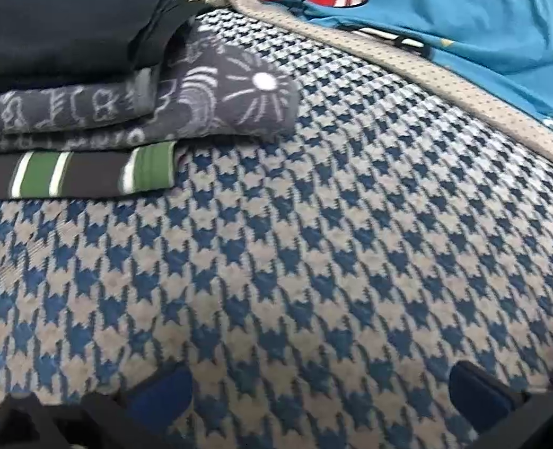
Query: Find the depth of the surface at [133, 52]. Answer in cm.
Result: 18.9cm
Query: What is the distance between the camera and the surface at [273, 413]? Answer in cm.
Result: 15.7cm
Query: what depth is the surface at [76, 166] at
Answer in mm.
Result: 221mm
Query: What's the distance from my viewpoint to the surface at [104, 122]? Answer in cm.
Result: 20.9cm
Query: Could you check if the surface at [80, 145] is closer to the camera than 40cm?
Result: yes
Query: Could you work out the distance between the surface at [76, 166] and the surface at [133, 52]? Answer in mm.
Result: 79mm
